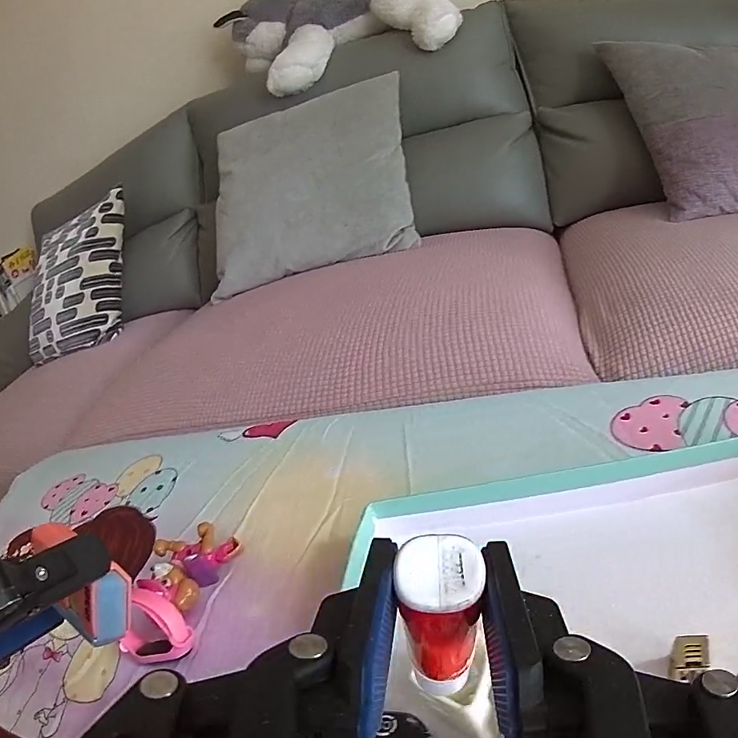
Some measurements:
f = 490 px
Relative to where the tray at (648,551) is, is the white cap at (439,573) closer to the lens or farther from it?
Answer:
closer
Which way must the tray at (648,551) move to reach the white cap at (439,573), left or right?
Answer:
left
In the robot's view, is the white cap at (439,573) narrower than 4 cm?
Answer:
yes
